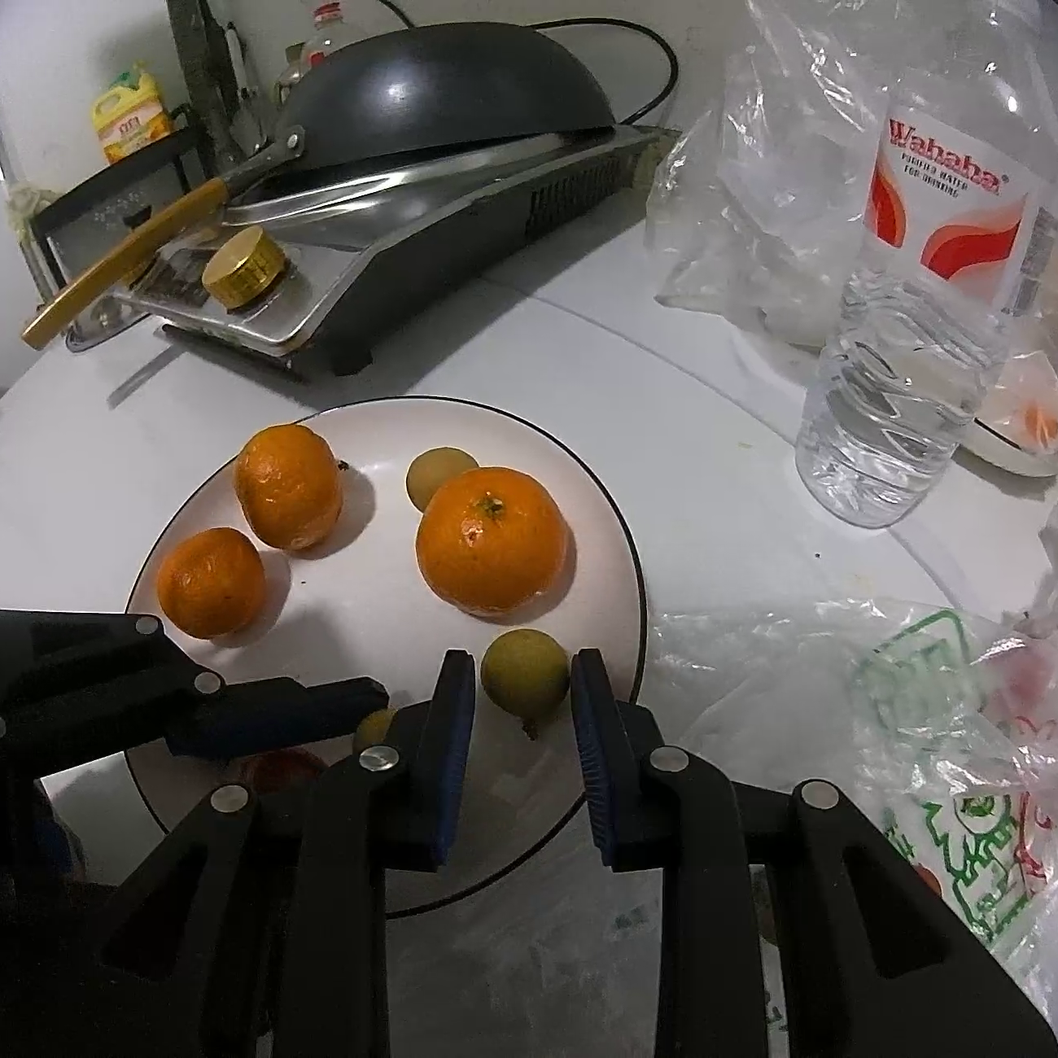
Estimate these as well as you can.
Q: Given a 2 cm finger opening, is the largest narrow enough?
A: no
Q: Looking through the camera, how would the plate near (614, 522) have to move, left/right, up/down and forward/back, to end up at the small yellow-green fruit near (524, 674)?
A: left 2.6 cm; down 3.9 cm; back 2.1 cm
Q: In camera terms, the target is the largest near (493, 539): what left/right, up/down and forward/back move should the plate near (614, 522) make to get there?
A: left 3.4 cm; down 0.5 cm; back 1.2 cm
